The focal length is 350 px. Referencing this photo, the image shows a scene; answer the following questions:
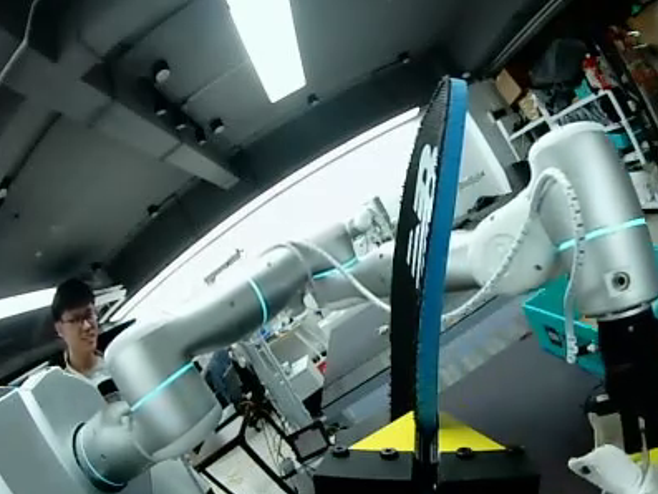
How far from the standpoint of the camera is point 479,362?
0.892 m

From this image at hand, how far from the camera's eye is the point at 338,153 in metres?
4.903

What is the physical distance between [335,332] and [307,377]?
1.645ft

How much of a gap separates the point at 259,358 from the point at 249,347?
9.7 cm

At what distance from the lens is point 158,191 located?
15.407 feet

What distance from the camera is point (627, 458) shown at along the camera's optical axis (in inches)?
7.37

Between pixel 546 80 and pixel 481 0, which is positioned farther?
pixel 481 0

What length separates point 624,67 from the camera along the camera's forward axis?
1.967 metres

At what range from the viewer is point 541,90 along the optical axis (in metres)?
3.180

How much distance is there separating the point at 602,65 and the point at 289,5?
2.739 m

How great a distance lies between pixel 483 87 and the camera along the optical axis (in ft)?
15.186

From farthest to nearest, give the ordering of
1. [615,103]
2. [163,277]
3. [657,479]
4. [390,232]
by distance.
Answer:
[163,277]
[615,103]
[390,232]
[657,479]

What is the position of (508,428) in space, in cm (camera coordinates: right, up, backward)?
(34.4, -36.8, -56.4)

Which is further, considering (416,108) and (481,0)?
(416,108)

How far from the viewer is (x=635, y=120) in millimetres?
2123

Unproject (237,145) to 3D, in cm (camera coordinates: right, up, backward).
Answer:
(-137.9, 146.2, -481.9)

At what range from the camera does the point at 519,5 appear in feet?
9.165

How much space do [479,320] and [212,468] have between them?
3955 mm

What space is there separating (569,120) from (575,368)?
11.952 ft

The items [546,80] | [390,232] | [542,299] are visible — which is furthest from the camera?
[546,80]

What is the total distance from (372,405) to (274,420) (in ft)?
4.932

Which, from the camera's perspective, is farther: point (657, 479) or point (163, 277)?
point (163, 277)

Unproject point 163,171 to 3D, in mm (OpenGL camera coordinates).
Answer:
(-2306, 1038, -4303)
